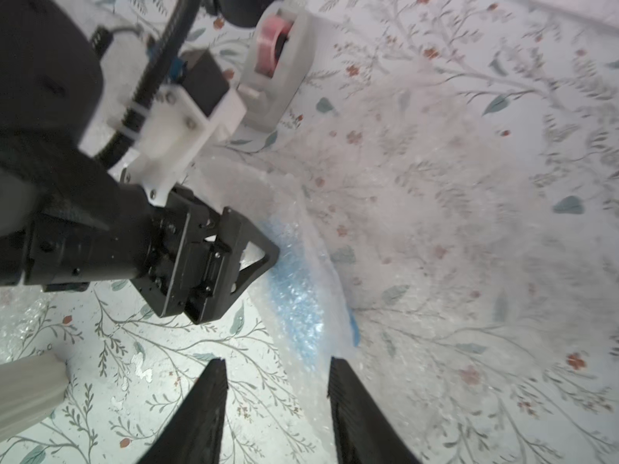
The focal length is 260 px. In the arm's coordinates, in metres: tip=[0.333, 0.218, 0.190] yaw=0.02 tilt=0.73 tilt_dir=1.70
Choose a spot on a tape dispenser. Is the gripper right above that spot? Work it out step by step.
Tape dispenser: at (271, 68)
Where the gripper would land: (296, 329)
Offset right in the image ≈ -0.022 m
Offset up in the image ≈ 0.247 m
Image right, in the arm's axes = (cos(yaw), sin(yaw)) = (cos(0.02), sin(0.02)) = (1.000, 0.020)
Image up, in the arm's axes = (-sin(yaw), cos(yaw)) = (-0.020, 1.000)
Move = offset right × image right + offset up × image up = -0.022 × (1.000, 0.020) + 0.247 × (-0.020, 1.000) = (-0.027, 0.247) m
New position = tip + move = (0.333, 0.218) + (-0.027, 0.247) = (0.306, 0.465) m
Distance to move = √((-0.027)² + 0.247²) = 0.248 m
Lined up (within 0.02 m)? 0.248 ≥ 0.02, so no
